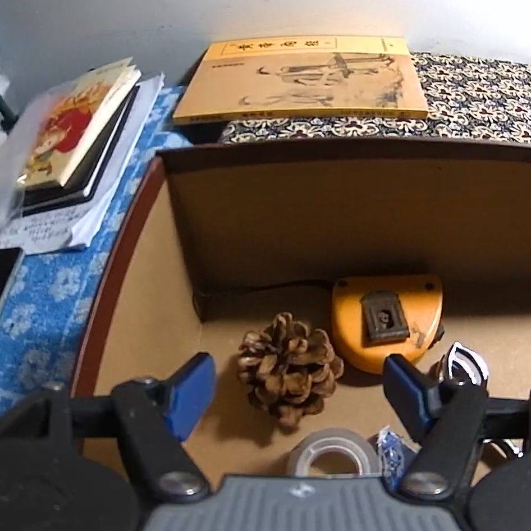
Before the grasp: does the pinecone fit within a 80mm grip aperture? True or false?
true
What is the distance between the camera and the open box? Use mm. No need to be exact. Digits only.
196
